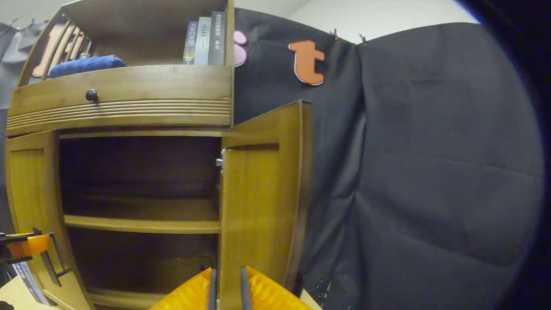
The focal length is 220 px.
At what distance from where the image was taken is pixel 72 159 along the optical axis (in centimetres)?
48.4

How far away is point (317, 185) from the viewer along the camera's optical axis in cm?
96.5

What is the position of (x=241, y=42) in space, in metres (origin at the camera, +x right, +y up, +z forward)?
(-0.129, 0.643, 0.941)

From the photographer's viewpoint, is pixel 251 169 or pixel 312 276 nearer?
pixel 251 169

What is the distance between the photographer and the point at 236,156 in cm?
31.2

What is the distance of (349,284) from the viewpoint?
2.999 feet

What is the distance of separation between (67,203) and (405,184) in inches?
47.02

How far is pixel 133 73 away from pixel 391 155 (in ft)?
3.208

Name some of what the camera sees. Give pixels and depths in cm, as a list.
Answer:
- blue cloth [85, 64]: 31.1 cm
- wooden shoe cabinet [128, 101]: 33.0 cm

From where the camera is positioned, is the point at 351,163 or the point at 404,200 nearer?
the point at 404,200

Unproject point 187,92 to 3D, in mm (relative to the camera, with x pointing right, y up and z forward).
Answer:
(-160, 141, 377)

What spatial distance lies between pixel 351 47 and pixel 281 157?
4.411 ft

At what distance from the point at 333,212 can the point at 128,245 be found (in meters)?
0.932

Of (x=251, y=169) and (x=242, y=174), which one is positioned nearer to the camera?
(x=251, y=169)

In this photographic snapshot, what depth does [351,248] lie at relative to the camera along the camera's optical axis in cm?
97.9

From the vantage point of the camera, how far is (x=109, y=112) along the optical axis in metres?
0.312

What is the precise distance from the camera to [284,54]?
994 mm

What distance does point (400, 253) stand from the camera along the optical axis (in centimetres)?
71.4
